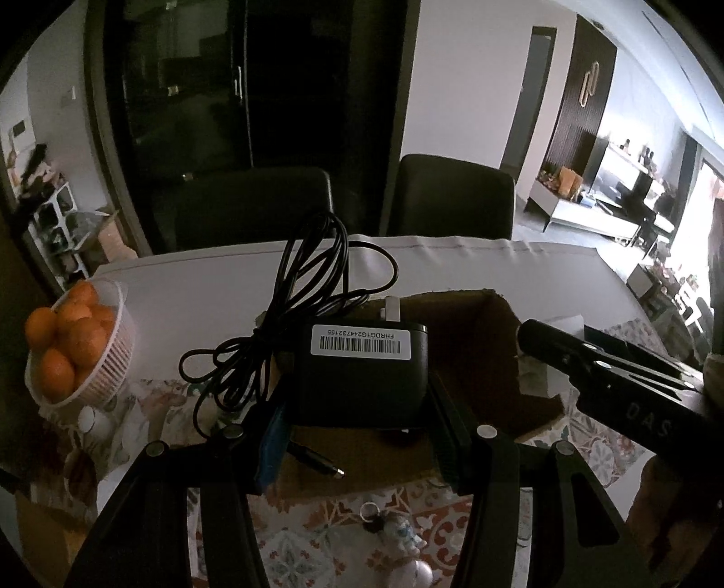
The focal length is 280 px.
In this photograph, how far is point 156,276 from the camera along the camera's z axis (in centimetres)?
44.5

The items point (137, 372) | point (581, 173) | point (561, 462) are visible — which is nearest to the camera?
point (561, 462)

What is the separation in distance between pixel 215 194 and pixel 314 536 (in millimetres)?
620

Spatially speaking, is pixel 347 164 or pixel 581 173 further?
pixel 581 173

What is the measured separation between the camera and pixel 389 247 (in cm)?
54.2

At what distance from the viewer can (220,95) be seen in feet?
3.05

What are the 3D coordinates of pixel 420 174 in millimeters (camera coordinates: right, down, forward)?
(155, -318, 681)

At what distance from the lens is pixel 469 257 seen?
0.55 meters

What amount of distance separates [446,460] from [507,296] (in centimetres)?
47.9

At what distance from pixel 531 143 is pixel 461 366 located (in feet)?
9.55

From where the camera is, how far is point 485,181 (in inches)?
27.35

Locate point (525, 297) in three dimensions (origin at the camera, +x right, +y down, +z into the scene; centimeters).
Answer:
(32.0, 0.4, 48.0)

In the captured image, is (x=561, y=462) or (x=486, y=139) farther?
(x=486, y=139)

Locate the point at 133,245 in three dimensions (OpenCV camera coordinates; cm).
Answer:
(-136.7, -31.5, 124.5)

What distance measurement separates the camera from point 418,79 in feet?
3.10

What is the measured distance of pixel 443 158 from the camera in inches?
26.82

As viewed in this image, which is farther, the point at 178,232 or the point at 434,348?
the point at 178,232

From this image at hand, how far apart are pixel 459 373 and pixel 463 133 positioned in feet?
4.24

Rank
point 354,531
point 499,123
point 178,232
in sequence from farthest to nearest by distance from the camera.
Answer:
point 499,123, point 178,232, point 354,531

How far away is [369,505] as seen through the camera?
0.24 meters

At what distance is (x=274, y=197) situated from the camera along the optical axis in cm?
53.9

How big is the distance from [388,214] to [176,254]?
1.09 metres

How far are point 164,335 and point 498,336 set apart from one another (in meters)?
0.47
